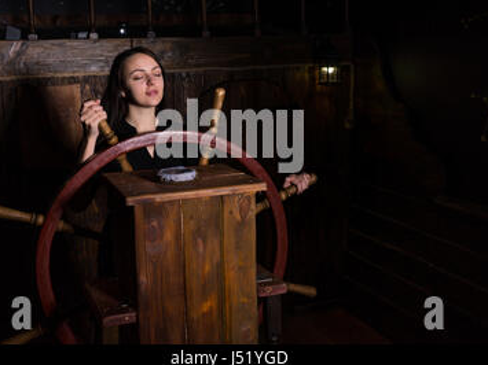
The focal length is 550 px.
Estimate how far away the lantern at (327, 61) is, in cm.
358.8
